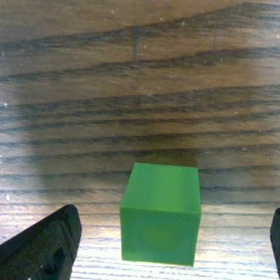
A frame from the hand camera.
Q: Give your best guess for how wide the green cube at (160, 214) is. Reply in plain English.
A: I'd put it at 2.6 cm.
